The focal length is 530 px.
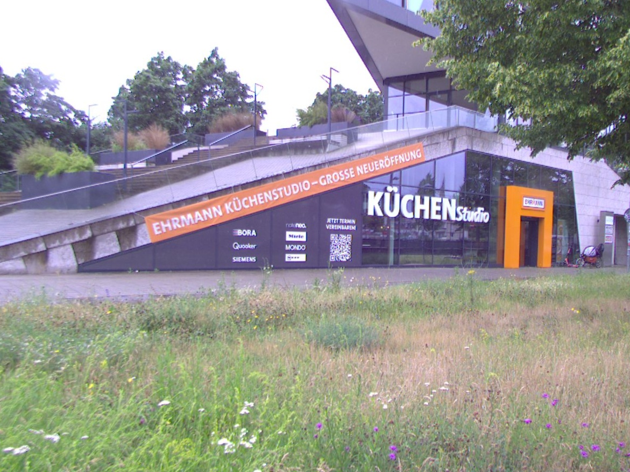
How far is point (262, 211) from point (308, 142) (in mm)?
5706

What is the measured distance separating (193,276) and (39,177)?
25.9 ft

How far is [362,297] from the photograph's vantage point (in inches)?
344

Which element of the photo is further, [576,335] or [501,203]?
[501,203]

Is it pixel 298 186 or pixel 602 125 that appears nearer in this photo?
pixel 602 125

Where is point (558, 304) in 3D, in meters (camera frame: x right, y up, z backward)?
(4.68, -1.26, -9.87)

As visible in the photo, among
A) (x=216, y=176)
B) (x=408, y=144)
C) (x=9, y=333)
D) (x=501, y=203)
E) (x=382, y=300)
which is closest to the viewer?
(x=9, y=333)

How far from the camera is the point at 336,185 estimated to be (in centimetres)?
2032

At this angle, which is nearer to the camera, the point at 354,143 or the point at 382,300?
the point at 382,300

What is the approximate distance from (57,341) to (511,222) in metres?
24.0

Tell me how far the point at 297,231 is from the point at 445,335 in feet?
43.3

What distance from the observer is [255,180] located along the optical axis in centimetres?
1856

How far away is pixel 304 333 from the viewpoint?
608 cm

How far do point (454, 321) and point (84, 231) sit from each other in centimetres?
1174

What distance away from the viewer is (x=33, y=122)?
42413mm

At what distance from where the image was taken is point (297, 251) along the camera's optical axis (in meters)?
19.5

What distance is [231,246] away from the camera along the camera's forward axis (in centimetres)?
1811

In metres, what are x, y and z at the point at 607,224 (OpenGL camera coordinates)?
(17.95, 0.69, -31.44)

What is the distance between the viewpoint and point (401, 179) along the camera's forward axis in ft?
72.8

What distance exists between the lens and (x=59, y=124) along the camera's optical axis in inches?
1671

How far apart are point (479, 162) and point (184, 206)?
34.1 m

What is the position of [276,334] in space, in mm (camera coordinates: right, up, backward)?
(-459, -1158, -6552)

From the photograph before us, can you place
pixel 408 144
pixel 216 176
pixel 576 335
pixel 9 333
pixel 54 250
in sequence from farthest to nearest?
pixel 408 144 > pixel 216 176 > pixel 54 250 > pixel 576 335 > pixel 9 333
